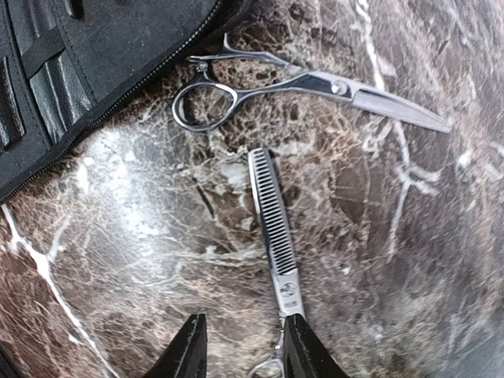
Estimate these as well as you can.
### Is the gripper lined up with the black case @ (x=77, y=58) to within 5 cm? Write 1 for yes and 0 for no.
0

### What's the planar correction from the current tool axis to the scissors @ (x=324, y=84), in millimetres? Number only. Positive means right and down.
37, -81

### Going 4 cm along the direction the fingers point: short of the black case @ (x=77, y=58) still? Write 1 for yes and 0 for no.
1

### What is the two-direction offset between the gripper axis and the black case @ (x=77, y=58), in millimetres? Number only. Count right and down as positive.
-82, -100

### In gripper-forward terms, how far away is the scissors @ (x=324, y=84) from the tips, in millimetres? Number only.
66

